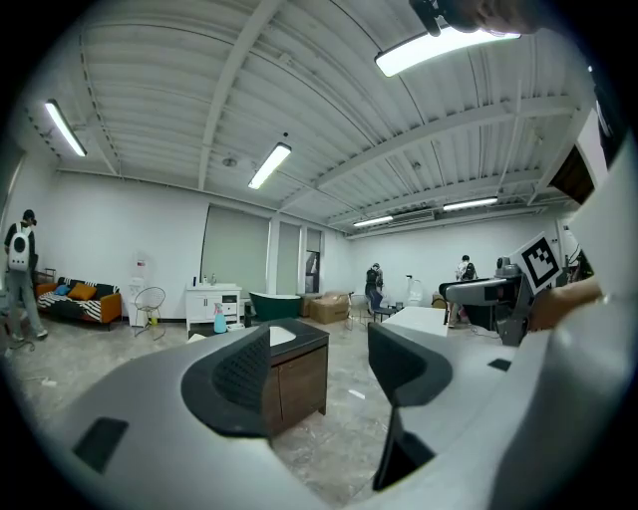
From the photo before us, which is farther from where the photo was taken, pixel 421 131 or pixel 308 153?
pixel 308 153

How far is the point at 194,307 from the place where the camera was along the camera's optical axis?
6.739 ft

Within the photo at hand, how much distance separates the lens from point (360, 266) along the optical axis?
5.424 metres

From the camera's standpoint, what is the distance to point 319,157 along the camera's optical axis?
6.758 ft

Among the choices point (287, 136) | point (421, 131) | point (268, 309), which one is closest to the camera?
point (421, 131)

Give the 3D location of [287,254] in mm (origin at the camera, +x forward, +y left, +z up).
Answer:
(4069, 876, -8)

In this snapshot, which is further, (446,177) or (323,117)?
(446,177)

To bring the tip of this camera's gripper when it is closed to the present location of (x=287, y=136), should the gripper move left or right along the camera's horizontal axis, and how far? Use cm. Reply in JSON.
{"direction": "left", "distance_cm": 42.3}

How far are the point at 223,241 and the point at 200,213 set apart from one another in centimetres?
78.4

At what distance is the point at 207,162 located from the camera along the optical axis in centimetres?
195.0

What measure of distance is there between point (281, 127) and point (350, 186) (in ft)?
5.724

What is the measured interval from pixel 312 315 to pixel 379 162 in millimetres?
3396

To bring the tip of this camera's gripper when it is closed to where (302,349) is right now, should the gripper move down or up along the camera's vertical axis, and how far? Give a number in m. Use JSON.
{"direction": "down", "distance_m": 0.477}

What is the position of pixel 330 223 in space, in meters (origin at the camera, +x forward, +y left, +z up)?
(4.639, -0.343, 0.962)

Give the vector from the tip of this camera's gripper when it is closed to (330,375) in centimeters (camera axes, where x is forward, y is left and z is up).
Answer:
(125.3, -11.0, -125.4)

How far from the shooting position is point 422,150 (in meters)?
1.646

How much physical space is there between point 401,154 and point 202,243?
392.9cm

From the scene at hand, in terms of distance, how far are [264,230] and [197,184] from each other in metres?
1.867

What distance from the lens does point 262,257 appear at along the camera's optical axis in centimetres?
362.1

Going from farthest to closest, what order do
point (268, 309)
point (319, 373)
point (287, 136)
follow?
point (268, 309)
point (287, 136)
point (319, 373)

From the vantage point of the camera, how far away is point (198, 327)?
212.8 cm

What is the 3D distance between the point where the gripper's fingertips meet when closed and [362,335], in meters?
2.884

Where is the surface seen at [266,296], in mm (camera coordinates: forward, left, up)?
(3016, 1116, -893)

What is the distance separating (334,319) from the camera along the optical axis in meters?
3.238

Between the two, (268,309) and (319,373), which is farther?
(268,309)

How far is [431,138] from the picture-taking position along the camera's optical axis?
4.083 ft

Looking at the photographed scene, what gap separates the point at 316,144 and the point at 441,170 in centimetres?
209.5
